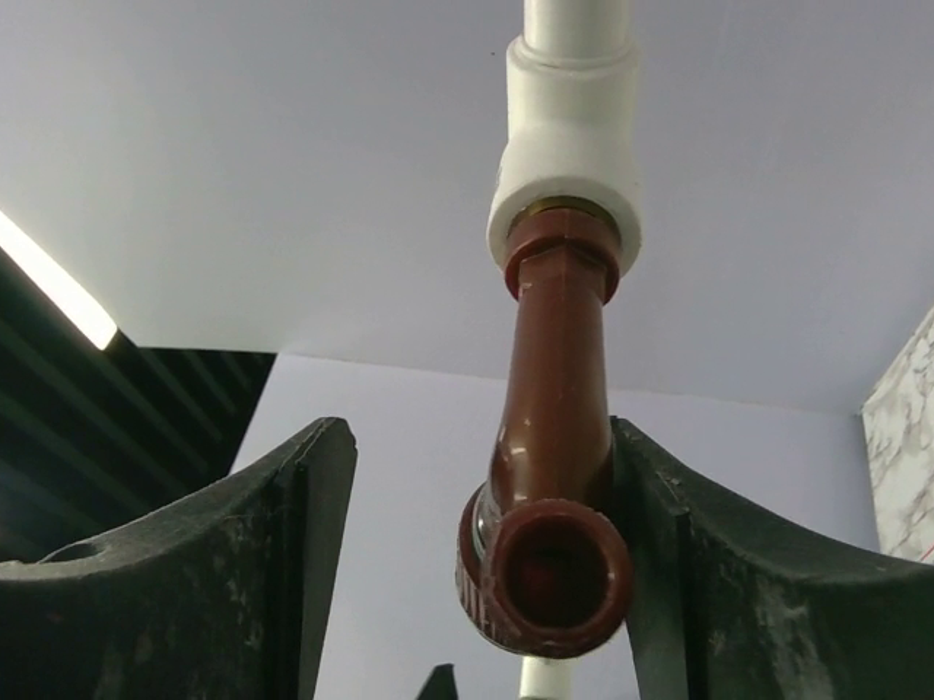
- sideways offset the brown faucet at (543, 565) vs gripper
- Right 0.4 inches
